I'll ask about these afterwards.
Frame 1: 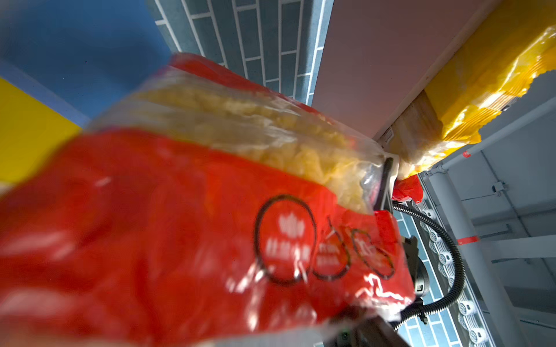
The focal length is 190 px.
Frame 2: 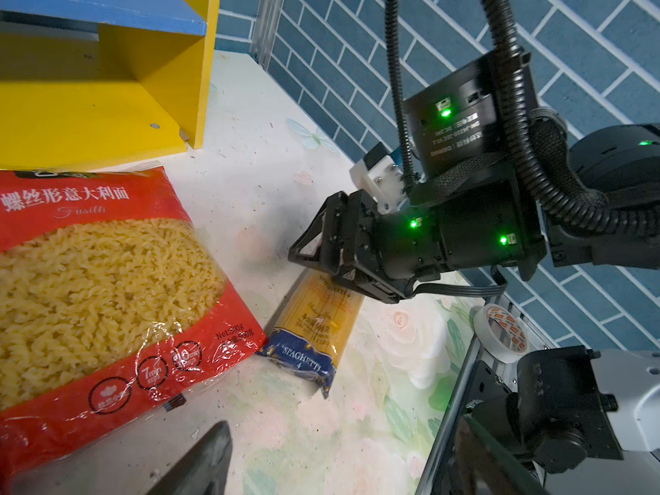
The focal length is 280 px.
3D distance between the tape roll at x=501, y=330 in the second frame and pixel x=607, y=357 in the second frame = 243 millimeters
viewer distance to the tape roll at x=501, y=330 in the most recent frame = 448 millimeters
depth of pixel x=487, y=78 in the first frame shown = 123 millimeters
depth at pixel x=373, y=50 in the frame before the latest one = 214 millimeters
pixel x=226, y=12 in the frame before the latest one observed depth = 346 millimeters
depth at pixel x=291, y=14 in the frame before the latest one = 366 millimeters
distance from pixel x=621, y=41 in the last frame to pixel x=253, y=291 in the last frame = 546 millimeters
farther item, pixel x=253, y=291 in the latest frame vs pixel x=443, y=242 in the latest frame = pixel x=253, y=291 in the latest frame
